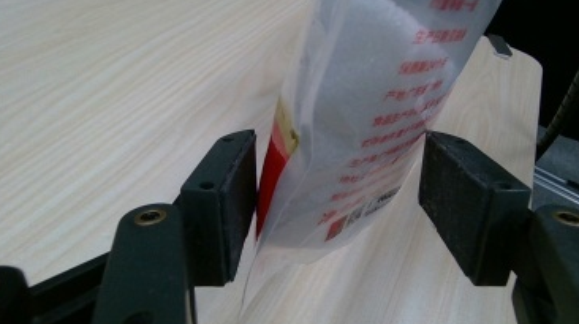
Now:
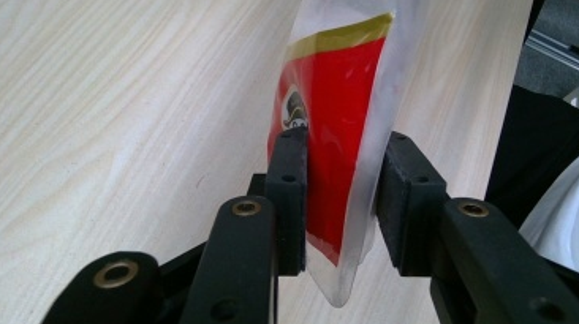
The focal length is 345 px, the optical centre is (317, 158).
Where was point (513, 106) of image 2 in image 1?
hidden
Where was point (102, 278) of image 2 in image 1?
on the gripper
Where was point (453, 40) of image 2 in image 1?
hidden
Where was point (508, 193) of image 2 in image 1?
out of view
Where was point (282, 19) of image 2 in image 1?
hidden
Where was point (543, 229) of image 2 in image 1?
out of view
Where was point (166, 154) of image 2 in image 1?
hidden
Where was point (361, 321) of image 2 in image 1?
out of view
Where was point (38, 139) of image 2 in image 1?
out of view
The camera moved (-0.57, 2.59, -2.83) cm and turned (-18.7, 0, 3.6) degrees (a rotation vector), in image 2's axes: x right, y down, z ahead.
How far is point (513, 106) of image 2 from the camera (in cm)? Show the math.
Same point in image 1: hidden, so can't triangulate
Estimated depth ≈ 37.2 cm
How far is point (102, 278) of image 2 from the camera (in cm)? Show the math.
Same point in image 1: it moves with the camera, so can't triangulate
Estimated depth ≈ 5.8 cm
